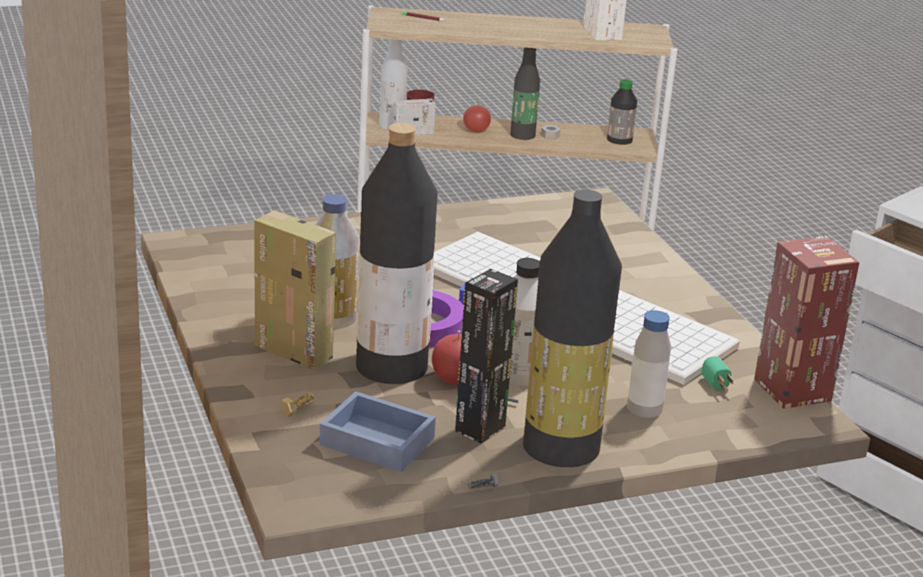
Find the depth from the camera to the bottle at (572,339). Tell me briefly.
The camera is 164 cm from the bottle at (572,339).
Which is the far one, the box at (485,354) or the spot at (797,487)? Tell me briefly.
I think the spot at (797,487).
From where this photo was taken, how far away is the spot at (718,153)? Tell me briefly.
Depth: 498 cm.
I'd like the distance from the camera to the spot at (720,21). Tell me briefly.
It's 624 cm away.
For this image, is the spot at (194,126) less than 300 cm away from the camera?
nope
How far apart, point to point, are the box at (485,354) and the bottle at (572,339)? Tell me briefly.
It's about 11 cm.
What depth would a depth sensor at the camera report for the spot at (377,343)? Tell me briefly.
Estimated at 183 cm.
